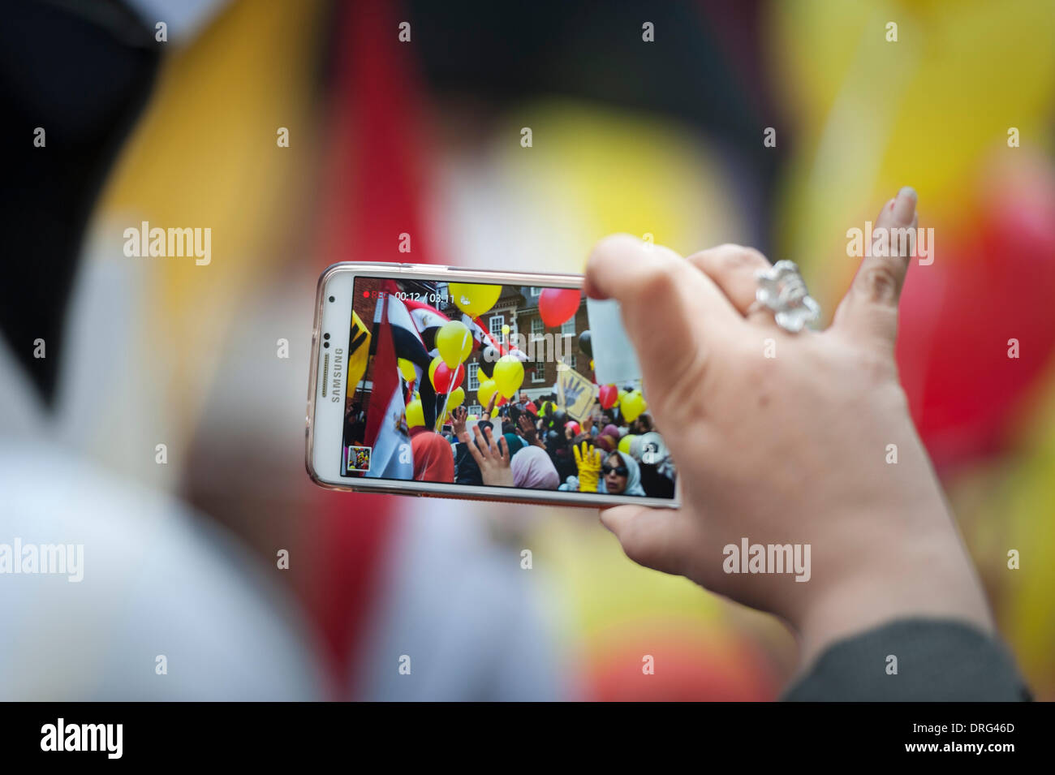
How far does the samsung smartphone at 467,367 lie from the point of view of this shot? Around 11.8 in.
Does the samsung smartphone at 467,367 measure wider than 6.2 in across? No.
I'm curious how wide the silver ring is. Around 0.9 in.
